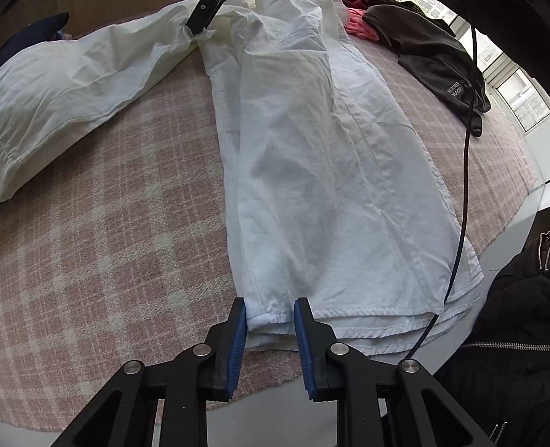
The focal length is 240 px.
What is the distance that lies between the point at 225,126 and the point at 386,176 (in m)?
0.13

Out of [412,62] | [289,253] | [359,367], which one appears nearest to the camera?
[359,367]

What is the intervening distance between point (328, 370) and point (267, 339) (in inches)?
2.12

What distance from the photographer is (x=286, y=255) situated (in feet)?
0.38

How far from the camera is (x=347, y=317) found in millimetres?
124

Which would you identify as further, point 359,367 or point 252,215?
point 252,215

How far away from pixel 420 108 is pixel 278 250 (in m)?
0.32

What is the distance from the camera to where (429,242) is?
152 millimetres

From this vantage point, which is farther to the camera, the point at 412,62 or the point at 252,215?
the point at 412,62

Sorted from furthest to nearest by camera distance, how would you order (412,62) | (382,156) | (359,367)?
(412,62)
(382,156)
(359,367)

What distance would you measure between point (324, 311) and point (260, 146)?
9.9 cm

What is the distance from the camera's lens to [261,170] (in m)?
0.13

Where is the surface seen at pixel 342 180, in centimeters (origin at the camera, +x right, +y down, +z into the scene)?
(4.6, -2.9, 15.4)

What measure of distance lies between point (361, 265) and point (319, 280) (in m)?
0.03

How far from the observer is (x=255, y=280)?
0.11 m

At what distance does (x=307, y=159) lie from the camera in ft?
0.43

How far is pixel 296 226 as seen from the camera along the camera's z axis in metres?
0.12

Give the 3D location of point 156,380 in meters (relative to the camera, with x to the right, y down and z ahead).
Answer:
(-0.036, 0.046, 0.052)

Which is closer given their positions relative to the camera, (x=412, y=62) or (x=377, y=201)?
(x=377, y=201)

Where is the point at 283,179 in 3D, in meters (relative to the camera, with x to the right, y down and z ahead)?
(0.005, -0.024, 0.128)

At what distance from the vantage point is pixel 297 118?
0.14 metres

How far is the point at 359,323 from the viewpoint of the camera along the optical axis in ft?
0.41

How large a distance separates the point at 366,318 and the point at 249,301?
0.243ft
